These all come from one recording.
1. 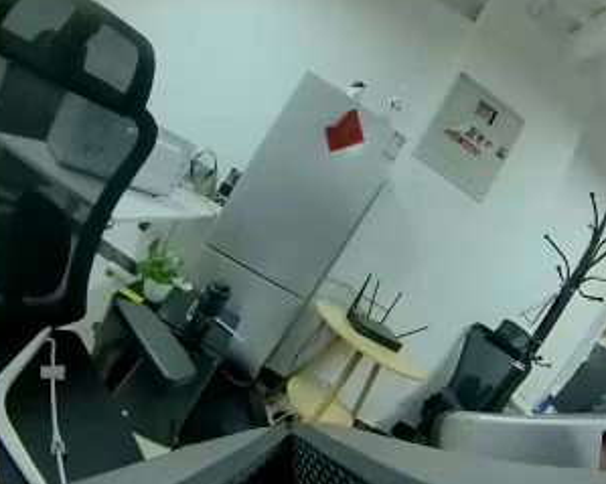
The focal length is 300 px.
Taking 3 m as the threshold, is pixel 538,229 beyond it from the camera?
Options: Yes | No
No
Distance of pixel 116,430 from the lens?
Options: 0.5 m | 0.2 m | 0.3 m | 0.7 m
0.5 m
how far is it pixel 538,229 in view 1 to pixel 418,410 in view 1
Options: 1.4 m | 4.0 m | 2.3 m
1.4 m
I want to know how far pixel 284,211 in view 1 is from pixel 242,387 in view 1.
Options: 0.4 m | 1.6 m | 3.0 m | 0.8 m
0.8 m
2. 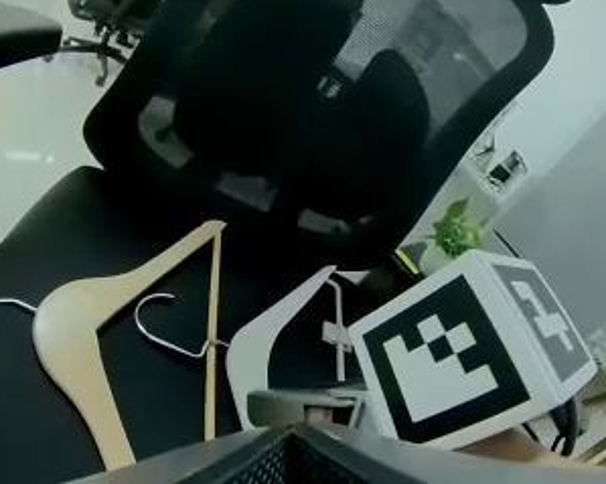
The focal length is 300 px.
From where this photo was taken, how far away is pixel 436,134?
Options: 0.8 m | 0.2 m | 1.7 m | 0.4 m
0.4 m
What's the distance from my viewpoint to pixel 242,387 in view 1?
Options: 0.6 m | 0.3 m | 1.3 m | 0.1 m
1.3 m
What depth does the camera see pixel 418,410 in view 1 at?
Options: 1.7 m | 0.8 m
1.7 m
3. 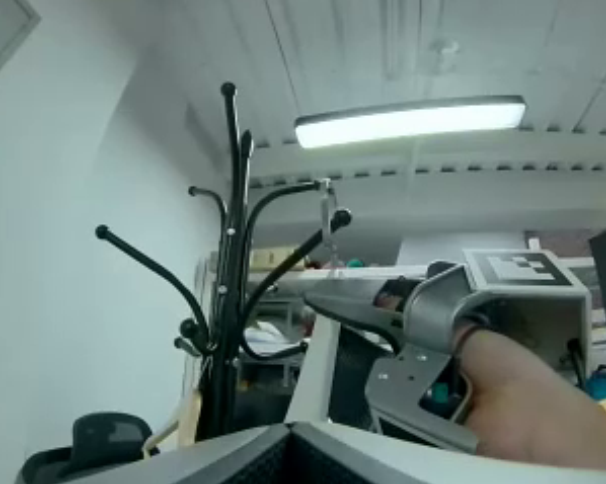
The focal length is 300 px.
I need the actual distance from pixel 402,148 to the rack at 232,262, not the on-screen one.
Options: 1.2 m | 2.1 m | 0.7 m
2.1 m
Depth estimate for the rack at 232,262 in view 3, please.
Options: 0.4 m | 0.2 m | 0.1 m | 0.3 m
0.4 m
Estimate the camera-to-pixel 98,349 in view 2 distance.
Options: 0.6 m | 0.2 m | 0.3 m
0.2 m
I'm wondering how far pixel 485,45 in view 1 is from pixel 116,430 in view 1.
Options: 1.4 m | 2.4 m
2.4 m
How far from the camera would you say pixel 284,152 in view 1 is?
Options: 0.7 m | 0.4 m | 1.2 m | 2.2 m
1.2 m
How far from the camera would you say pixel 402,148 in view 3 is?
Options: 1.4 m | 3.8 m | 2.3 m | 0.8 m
2.3 m
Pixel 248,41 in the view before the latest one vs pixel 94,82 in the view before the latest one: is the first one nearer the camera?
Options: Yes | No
Yes
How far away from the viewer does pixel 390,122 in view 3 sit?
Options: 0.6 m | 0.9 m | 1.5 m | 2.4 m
1.5 m
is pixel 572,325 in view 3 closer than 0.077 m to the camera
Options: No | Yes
No
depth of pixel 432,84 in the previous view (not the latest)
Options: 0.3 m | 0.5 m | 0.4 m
0.4 m
